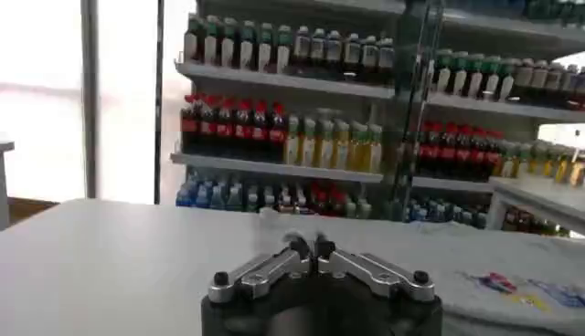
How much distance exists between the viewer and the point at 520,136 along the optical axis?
1701 mm

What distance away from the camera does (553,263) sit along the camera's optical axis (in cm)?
45.6

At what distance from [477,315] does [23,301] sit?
42.2 cm

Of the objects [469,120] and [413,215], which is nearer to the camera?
[413,215]

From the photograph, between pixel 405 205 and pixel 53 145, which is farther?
pixel 53 145

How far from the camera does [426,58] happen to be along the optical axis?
1.088 m

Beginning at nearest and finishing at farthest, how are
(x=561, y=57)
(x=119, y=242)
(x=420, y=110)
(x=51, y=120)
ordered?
1. (x=119, y=242)
2. (x=420, y=110)
3. (x=561, y=57)
4. (x=51, y=120)

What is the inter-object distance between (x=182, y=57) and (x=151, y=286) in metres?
1.144

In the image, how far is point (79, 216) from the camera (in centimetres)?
42.0

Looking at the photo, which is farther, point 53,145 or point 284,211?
point 53,145

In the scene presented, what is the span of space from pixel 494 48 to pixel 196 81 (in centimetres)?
153.9

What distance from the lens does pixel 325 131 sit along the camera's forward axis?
1276 millimetres

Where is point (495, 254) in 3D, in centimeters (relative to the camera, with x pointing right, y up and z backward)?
(31.2, -12.7, -46.1)

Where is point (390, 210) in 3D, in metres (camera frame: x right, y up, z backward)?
(0.402, -0.160, -1.247)

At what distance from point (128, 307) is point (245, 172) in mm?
1252

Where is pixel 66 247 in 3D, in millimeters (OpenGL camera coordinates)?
(-260, -87, -342)

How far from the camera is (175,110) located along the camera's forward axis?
145.3 centimetres

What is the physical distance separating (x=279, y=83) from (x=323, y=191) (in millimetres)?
508

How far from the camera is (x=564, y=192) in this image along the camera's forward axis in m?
1.086

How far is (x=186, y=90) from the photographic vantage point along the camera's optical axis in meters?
1.541

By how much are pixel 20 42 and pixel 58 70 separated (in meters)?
0.233

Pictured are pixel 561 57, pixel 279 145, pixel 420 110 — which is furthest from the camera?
pixel 561 57

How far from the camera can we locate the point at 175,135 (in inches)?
49.79
